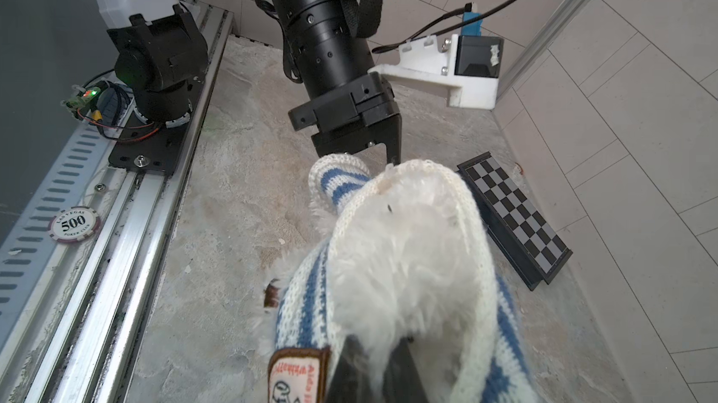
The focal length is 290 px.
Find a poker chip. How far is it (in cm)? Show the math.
Position in the image: (73, 224)
Edge pixels: (66, 210), (82, 240)
Span in pixels = sqrt((82 - 66)^2 + (240 - 210)^2) = 34 px
Real span: about 3.9 cm
Distance from the camera = focal length * real span / span in pixels = 290 * 3.9 / 34 = 33.3 cm
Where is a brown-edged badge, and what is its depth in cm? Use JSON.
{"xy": [297, 374], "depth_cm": 8.3}
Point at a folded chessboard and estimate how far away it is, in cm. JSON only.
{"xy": [518, 215], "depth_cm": 56.2}
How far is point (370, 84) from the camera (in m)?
0.174
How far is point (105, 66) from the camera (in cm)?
43.4
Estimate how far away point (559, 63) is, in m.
0.706
